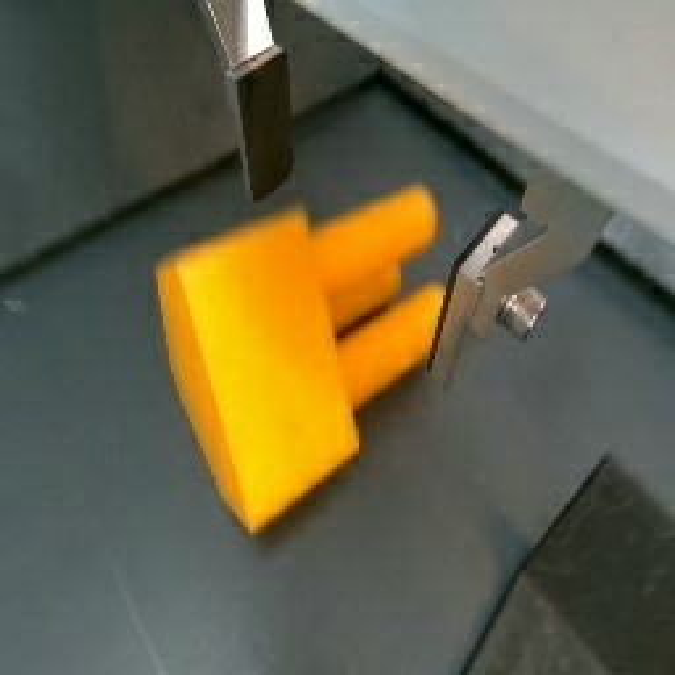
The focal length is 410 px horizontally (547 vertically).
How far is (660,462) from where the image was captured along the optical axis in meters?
0.172

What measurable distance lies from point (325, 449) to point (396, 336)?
0.044 meters

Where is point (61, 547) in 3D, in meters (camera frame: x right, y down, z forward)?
(-0.089, 0.052, 0.136)

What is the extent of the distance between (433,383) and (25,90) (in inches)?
7.92

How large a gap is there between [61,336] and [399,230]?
0.144 meters

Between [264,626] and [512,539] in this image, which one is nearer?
[264,626]

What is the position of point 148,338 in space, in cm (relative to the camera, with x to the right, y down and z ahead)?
(-7.8, 0.0, 17.7)

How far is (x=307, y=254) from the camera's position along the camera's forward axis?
0.406 ft

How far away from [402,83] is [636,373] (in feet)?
0.634

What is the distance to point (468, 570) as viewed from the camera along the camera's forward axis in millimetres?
144

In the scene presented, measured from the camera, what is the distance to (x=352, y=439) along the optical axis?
5.29 inches

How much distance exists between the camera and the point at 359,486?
15.5 cm

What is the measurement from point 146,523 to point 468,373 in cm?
13.7

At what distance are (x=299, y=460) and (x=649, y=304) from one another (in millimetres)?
205

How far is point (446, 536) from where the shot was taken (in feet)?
0.489

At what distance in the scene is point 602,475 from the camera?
5.02 inches

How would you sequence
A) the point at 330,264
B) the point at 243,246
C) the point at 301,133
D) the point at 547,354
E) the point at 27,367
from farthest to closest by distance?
the point at 301,133
the point at 547,354
the point at 27,367
the point at 330,264
the point at 243,246

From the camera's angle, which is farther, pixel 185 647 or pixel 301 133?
pixel 301 133

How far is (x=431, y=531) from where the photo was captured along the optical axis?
0.491ft

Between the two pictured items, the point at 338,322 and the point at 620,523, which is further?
the point at 338,322

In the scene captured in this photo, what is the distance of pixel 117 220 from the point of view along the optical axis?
205 mm

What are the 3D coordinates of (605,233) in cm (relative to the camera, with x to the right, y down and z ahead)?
(14.8, -4.2, 21.9)

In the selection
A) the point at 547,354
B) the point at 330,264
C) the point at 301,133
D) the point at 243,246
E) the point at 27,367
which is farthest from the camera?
the point at 301,133
